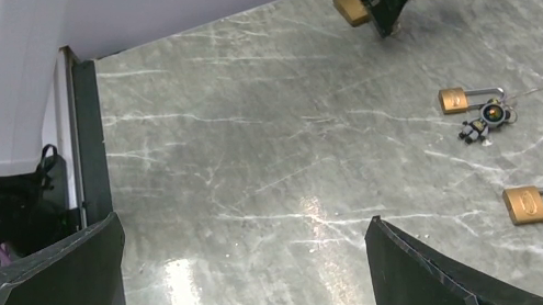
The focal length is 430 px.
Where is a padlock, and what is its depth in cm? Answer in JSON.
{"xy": [527, 206], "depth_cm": 42.9}
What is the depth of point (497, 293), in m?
0.08
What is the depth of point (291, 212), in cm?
47.6
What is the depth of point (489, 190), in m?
0.46
